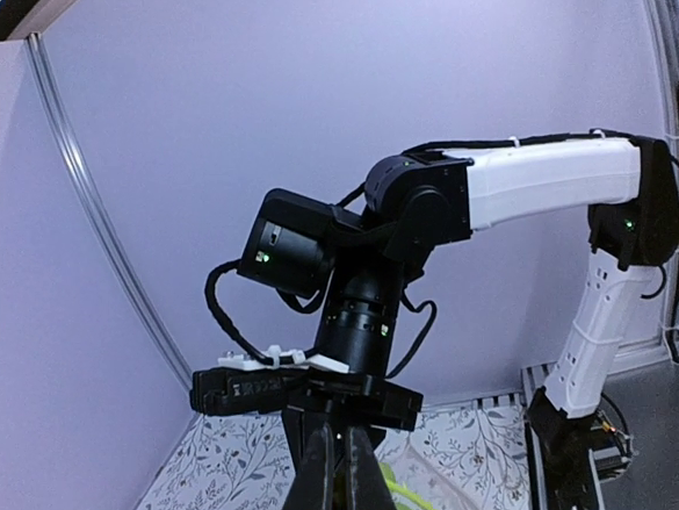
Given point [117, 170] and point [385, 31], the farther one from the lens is point [117, 170].
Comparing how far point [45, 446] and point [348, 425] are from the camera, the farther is point [45, 446].
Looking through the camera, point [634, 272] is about 12.2 inches away.
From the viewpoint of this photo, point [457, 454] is 21.9 inches away.
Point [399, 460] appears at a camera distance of 23.1 inches.
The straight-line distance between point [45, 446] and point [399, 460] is 24.1 inches.
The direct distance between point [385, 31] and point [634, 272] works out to 16.6 inches.
